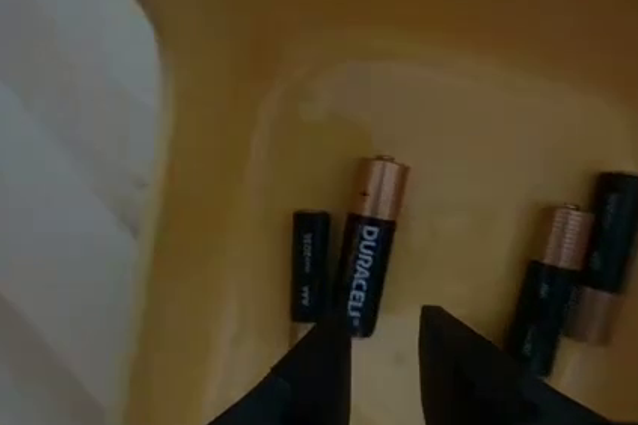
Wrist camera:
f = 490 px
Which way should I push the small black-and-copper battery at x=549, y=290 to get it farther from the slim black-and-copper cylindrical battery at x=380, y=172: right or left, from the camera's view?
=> right
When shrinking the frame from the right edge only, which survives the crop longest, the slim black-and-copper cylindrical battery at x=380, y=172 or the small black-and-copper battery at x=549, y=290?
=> the slim black-and-copper cylindrical battery
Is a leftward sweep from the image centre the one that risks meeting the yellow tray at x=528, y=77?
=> no
